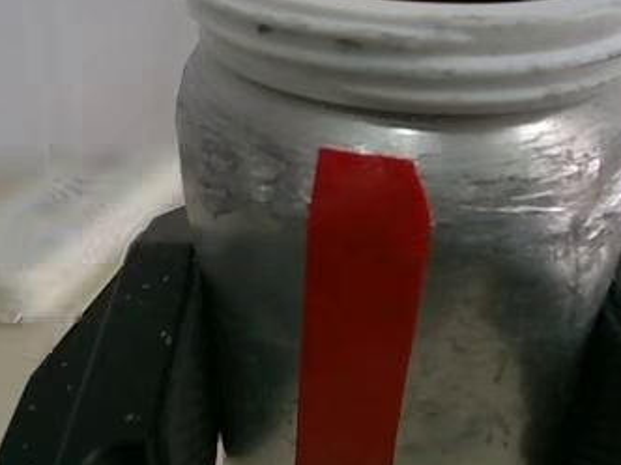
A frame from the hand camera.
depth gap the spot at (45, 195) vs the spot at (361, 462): 43.5 cm
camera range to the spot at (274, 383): 7.1 cm
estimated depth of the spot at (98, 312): 7.1 cm
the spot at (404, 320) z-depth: 6.3 cm
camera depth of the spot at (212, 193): 6.8 cm
